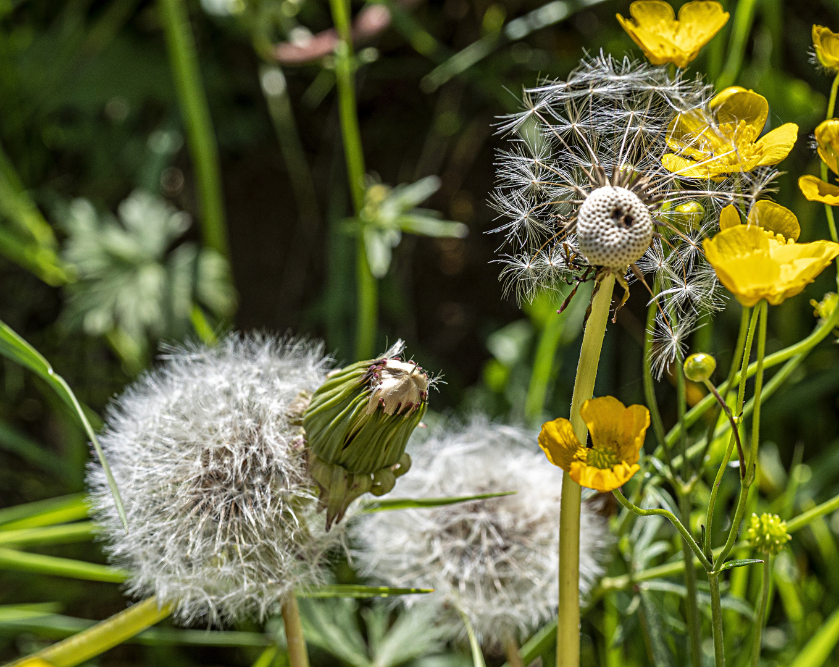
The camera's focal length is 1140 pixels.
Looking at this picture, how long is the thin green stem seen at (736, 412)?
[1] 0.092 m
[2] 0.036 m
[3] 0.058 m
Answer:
[2] 0.036 m
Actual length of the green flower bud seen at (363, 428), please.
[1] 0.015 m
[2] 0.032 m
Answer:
[2] 0.032 m
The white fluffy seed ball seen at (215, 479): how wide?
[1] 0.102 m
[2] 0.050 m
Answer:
[2] 0.050 m
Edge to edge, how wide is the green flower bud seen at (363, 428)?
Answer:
0.019 m.
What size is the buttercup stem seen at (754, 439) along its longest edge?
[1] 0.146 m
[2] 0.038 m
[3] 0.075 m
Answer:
[2] 0.038 m
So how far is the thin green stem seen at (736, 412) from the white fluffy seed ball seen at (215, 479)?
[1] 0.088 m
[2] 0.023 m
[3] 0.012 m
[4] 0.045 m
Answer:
[1] 0.088 m
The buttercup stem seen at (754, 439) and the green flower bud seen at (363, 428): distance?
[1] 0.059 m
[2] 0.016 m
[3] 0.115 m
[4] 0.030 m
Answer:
[1] 0.059 m
